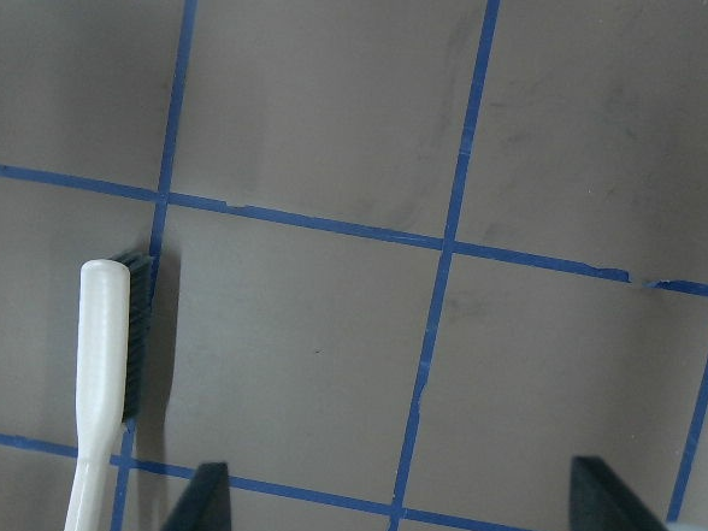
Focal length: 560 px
What's the depth to pixel <373, 387> in inches? Just the number. -> 18.9
Estimate the camera's range to pixel <408, 15>. Report lengths in inches. Just the number. -> 17.7
please estimate depth for pixel <614, 124>
Report lengths in inches. Just the number. -> 17.8
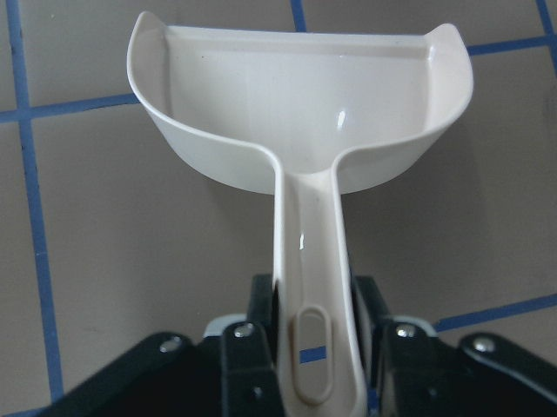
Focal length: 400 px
What's the depth to pixel <439, 388> in inches? Just the number. -> 3.2
Estimate the camera's range to pixel <391, 167>. Report lengths in inches. Just the number. -> 8.0
please estimate depth for pixel <150, 124>
Report lengths in inches. Just the number. -> 13.5
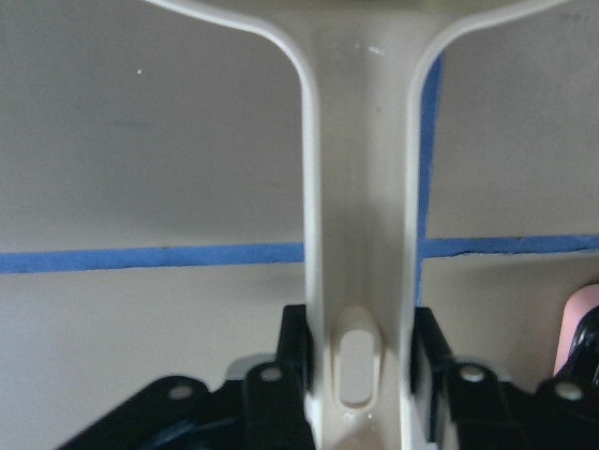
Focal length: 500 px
What's the depth to pixel <193, 106> in inches? Just the number. -> 7.3
Estimate the camera's range to pixel <583, 346>. Report lengths in inches. Just the number. -> 7.8
please estimate depth for pixel <364, 318>
Report lengths in inches. Just the number. -> 5.9
